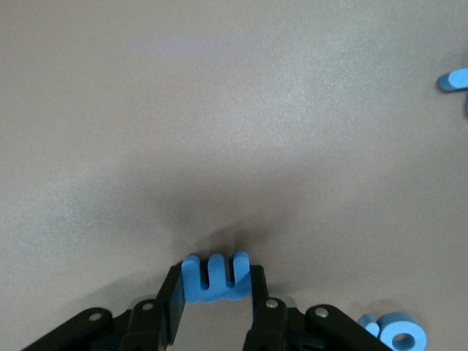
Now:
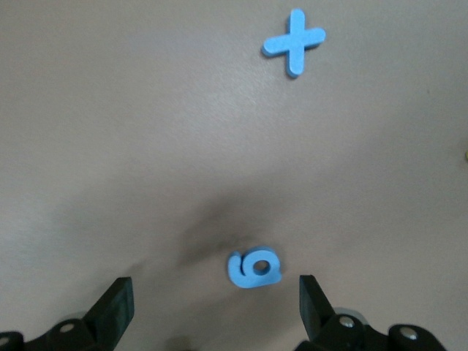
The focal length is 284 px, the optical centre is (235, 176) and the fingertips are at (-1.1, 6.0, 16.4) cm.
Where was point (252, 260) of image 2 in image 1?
[394, 331]
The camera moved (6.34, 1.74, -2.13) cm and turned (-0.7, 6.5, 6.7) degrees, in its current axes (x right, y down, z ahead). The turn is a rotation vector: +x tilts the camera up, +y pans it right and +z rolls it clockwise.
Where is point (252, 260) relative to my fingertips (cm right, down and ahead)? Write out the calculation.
Match in image 1: (394, 331)
Lens distortion: small
Corrected for the turn = (394, 331) rotated by (0.7, -6.5, -6.7) degrees = (369, 301)
Parallax in x = 369 - 252 = 117 px
Pixels from centre = 369 - 235 = 134 px
Depth = (focal length * move right - pixels from centre * move ahead) / parallax = (284 * 6.34 - 134 * (-2.13)) / 117 = (1800.56 - (-285.42)) / 117 = 2085.98 / 117 = 17.8 cm
Right of the camera = (x - centre x) * depth / focal length = (252 - 235) * 17.8 / 284 = 1.1 cm
Down from the camera = (y - centre y) * depth / focal length = (260 - 176) * 17.8 / 284 = 5.3 cm
Offset = (right, down, depth) - fingertips = (1.1, 5.3, 17.8) - (-1.1, 6.0, 16.4) = (2.2, -0.7, 1.4) cm
Between the fingers? maybe
